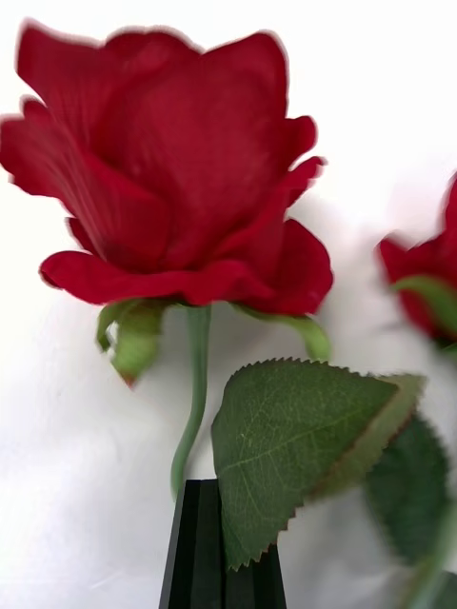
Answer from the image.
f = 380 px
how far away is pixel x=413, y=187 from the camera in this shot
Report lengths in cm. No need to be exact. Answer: ~17 cm
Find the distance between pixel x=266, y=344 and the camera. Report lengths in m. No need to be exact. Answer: ~0.14 m
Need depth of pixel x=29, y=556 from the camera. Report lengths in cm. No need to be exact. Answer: ~12 cm
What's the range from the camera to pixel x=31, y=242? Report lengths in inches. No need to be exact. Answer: ~6 in
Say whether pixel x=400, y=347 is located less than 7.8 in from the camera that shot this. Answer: yep
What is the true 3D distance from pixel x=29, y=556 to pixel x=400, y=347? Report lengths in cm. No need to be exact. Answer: ~15 cm
